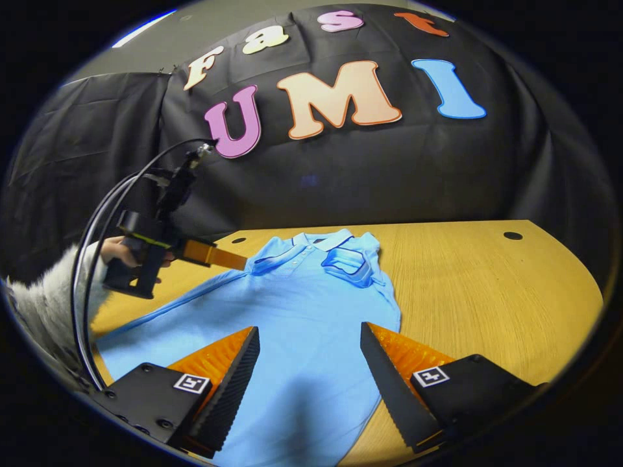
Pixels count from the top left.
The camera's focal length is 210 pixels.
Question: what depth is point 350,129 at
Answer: 56.5 cm or so.

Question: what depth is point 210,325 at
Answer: 25.9 cm or so.

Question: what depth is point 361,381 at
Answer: 14.6 cm or so.

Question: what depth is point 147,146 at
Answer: 70.9 cm or so.

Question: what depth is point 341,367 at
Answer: 17.0 cm or so.

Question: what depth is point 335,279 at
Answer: 35.5 cm or so.

